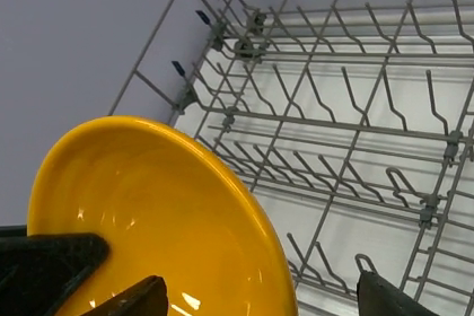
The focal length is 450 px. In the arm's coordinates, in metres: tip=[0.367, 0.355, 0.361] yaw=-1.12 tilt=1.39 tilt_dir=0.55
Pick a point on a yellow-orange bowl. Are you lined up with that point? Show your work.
Yellow-orange bowl: pixel (125, 178)
Going straight down, the gripper lands at: (276, 293)
Error right in the image ~ -0.052 m
Error up in the image ~ 0.048 m
Image right, in the arm's axes = (cos(yaw), sin(yaw)) = (cos(-1.12), sin(-1.12)) = (0.436, -0.900)
Image up, in the arm's axes = (-sin(yaw), cos(yaw)) = (0.900, 0.436)
Move = error right * image right + error up * image up = -0.052 * (0.436, -0.900) + 0.048 * (0.900, 0.436) = (0.021, 0.068) m
Target = tip + move = (0.367, 0.355) + (0.021, 0.068) = (0.388, 0.423) m
Length of the move = sqrt(0.021**2 + 0.068**2) = 0.071 m
Lined up (within 0.02 m)? 0.071 >= 0.02, so no
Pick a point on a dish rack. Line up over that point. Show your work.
Dish rack: pixel (412, 139)
Going straight down, the gripper lands at: (276, 293)
Error right in the image ~ 0.019 m
Error up in the image ~ 0.262 m
Image right, in the arm's axes = (cos(yaw), sin(yaw)) = (cos(-1.12), sin(-1.12)) = (0.436, -0.900)
Image up, in the arm's axes = (-sin(yaw), cos(yaw)) = (0.900, 0.436)
Move = error right * image right + error up * image up = 0.019 * (0.436, -0.900) + 0.262 * (0.900, 0.436) = (0.244, 0.097) m
Target = tip + move = (0.367, 0.355) + (0.244, 0.097) = (0.611, 0.452) m
Length of the move = sqrt(0.244**2 + 0.097**2) = 0.263 m
Lined up before the move (within 0.02 m)? 0.263 >= 0.02, so no
